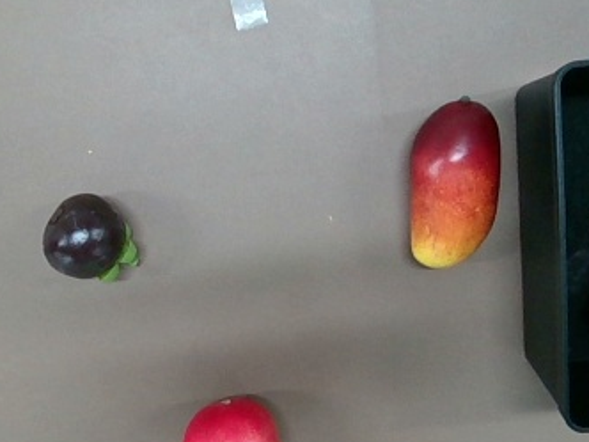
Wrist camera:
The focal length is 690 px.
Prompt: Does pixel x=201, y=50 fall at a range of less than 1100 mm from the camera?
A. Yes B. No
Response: A.

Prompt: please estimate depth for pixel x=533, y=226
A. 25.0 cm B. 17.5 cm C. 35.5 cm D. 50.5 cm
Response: D.

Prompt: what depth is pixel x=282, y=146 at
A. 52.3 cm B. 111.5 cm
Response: A.

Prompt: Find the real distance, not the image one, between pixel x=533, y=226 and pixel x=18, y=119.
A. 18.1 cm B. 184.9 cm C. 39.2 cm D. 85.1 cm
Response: C.

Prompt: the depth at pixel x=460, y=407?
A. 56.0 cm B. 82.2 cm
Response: A.

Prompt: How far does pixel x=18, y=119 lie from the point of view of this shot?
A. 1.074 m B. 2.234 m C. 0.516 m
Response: C.

